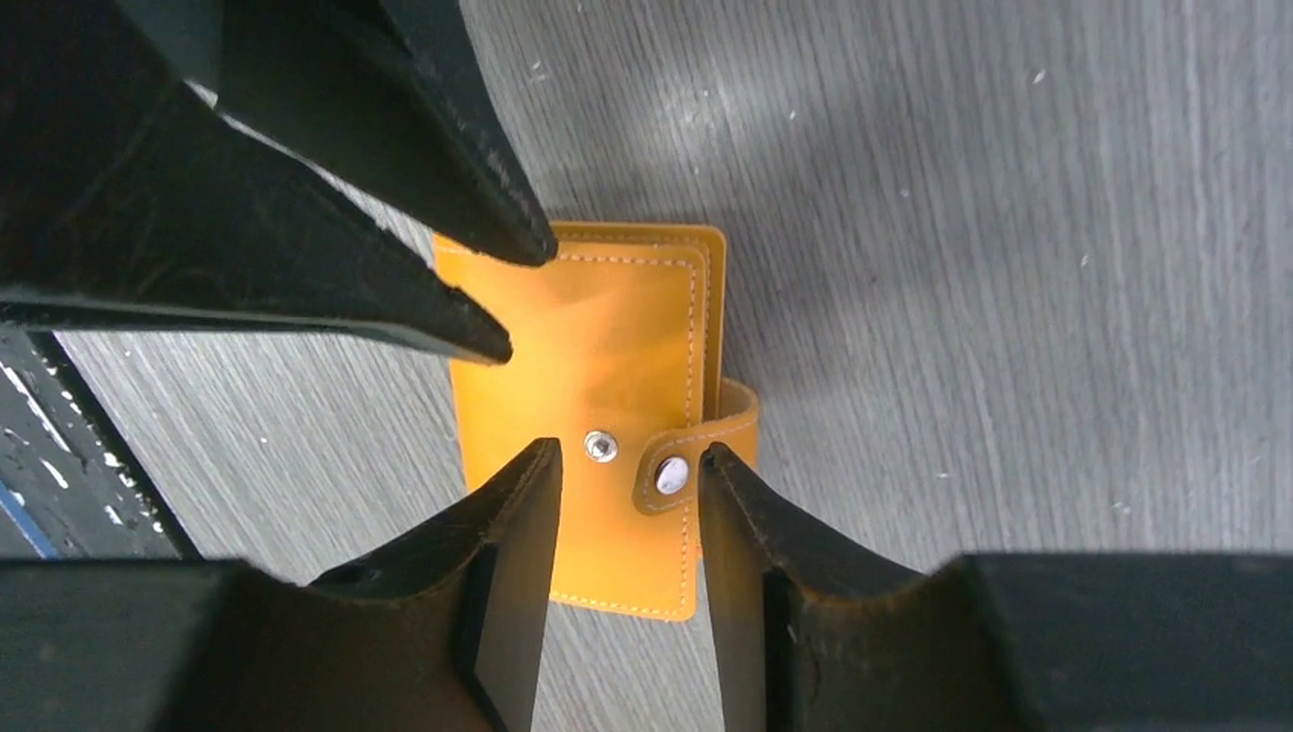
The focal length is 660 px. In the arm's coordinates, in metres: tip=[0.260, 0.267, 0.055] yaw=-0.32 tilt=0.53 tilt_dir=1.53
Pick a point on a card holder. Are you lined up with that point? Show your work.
Card holder: at (612, 385)
Going straight down, the gripper lands at: (634, 427)
Gap right in the picture ≈ -0.006 m
Gap up in the picture ≈ 0.011 m
Picture right, in the arm's axes = (cos(yaw), sin(yaw)) = (cos(-0.32), sin(-0.32)) = (0.949, -0.315)
Picture up, in the arm's axes = (-sin(yaw), cos(yaw)) = (0.315, 0.949)
Move = gap right * picture right + gap up * picture up = -0.006 * (0.949, -0.315) + 0.011 * (0.315, 0.949) = (-0.002, 0.012) m
New position = tip + move = (0.260, 0.267) + (-0.002, 0.012) = (0.258, 0.279) m
Length of the move = sqrt((-0.002)^2 + 0.012^2) = 0.012 m
Lined up (within 0.02 m)? 0.012 < 0.02, so yes
